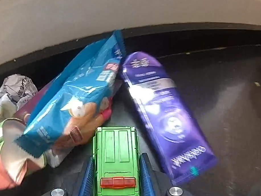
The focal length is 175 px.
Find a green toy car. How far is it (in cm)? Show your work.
Location: (117, 179)
Endpoints: (93, 183), (139, 182)
Size in the image = sqrt((139 - 93)**2 + (183 - 182)**2) = 46 px
Physical size ~ 2.8 cm
Distance = focal length * physical size / size in the image = 175 * 2.8 / 46 = 10.7 cm
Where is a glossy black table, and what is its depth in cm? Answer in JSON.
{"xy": [242, 116], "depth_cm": 16.8}
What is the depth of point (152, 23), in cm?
19.3
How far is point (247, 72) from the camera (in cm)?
20.9
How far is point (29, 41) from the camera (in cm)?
16.1
